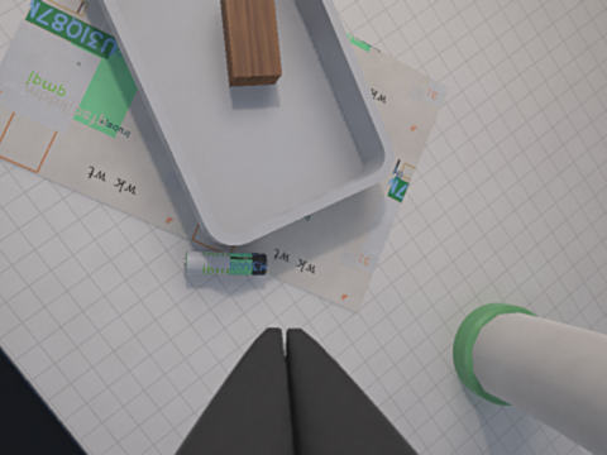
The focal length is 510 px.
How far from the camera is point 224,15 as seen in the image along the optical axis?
40.3 cm

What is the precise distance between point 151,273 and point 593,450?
1.074 feet

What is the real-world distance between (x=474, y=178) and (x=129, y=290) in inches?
12.78

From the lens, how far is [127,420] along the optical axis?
1.301ft

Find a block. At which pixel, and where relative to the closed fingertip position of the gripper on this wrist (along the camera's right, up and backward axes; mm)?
(251, 42), offset (-36, 175, -265)

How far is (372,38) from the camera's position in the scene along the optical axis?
459mm

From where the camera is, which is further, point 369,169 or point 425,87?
point 425,87

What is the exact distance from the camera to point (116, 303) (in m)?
0.395

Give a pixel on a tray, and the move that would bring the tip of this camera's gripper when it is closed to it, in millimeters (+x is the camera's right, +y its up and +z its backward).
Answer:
[254,127], offset (-36, 114, -293)

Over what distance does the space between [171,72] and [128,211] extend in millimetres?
118

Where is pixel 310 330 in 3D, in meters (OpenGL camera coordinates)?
(0.006, -0.089, -0.440)

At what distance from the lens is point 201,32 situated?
412 mm

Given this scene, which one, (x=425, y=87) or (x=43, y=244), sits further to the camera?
(x=425, y=87)

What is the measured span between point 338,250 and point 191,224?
129mm

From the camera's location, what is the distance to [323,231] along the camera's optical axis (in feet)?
1.451

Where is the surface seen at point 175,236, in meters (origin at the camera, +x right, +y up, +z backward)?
(-0.105, -0.008, -0.409)

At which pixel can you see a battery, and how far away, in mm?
(225, 263), 400 mm

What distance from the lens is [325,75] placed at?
1.448 ft

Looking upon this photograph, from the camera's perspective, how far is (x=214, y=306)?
41.7cm
